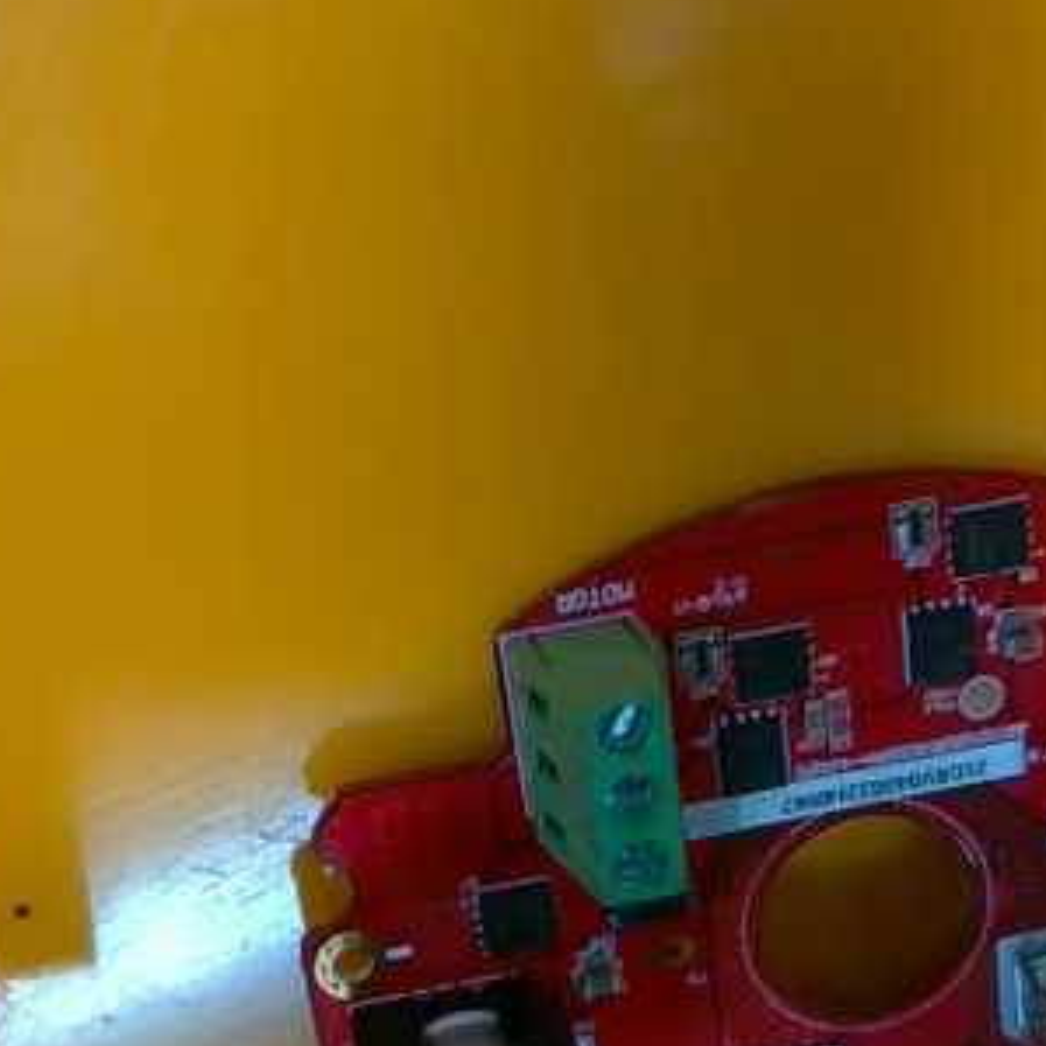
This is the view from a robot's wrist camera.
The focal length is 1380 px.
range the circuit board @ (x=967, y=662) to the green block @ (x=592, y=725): 3.6 centimeters
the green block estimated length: 2.0 centimeters
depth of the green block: 9.4 centimeters
